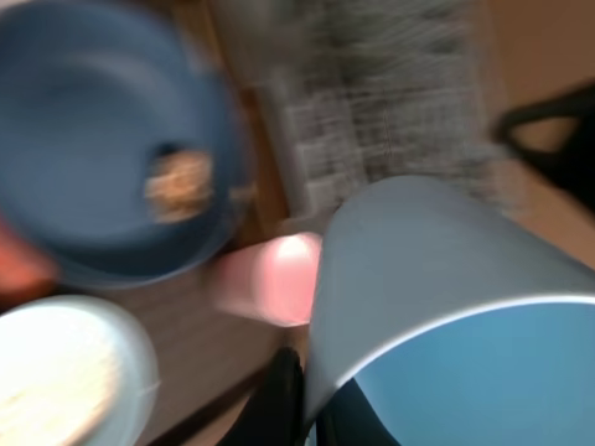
Question: Range to the point at 78,30?
Answer: 28.8 cm.

Question: Tell me how far into the scene the point at 229,148 sits, measured from the camera.
Answer: 35.7 cm.

Question: How much extra depth does the point at 48,232 have over the point at 469,394?
Answer: 16.5 cm.

Question: How far is the point at 46,17 from me, looking through this camera?
Answer: 26.6 cm.

Question: If you measured from the camera, would the point at 560,35 or the point at 236,291 be closer?
Answer: The point at 236,291.

Question: What's the straight distance from the point at 236,291 over to the point at 46,17?
Answer: 23.4 cm.

Question: What is the distance between the point at 78,30 and the point at 48,232, measured point to point?
Answer: 14.6 cm.

